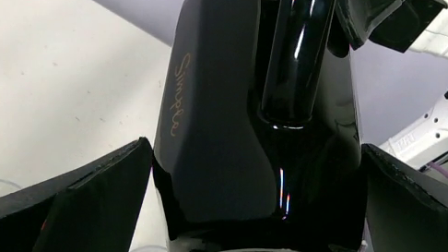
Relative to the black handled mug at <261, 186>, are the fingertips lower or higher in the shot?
Higher

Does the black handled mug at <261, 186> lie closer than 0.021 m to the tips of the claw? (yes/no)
No

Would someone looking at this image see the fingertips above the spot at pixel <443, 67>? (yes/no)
No

